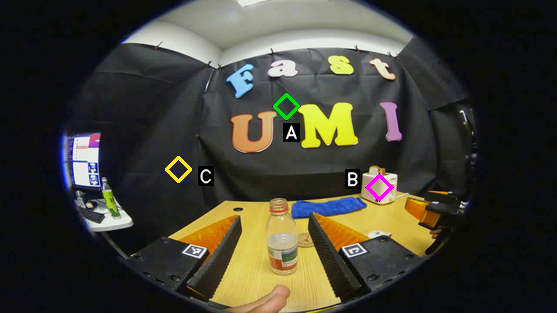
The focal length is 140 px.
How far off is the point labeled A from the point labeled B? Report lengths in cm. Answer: Approx. 68.0 centimeters
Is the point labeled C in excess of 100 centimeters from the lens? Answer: No
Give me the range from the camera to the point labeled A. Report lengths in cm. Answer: Approx. 73.9 centimeters
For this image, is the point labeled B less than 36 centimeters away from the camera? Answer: No
